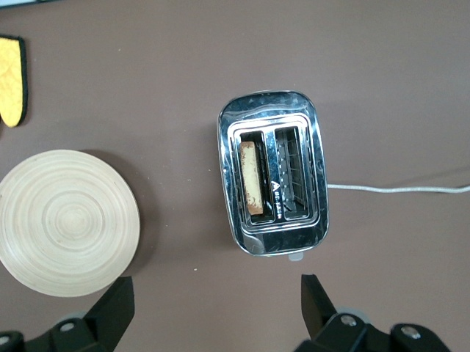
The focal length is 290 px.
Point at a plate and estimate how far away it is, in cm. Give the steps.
Pixel: (70, 220)
Opposite edges: (70, 150), (70, 296)
Apparent span = 296 − 150 = 146 px
Real span ≈ 30.9 cm
Depth = focal length × real span / apparent span = 290 × 30.9 / 146 = 61.4 cm
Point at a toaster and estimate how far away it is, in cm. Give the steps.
Pixel: (268, 130)
Opposite edges: (264, 92), (282, 254)
Apparent span = √((282 − 264)² + (254 − 92)²) = 163 px
Real span ≈ 24.5 cm
Depth = focal length × real span / apparent span = 290 × 24.5 / 163 = 43.6 cm
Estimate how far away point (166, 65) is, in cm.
59.0
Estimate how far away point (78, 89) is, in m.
0.594
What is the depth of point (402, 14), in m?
0.585
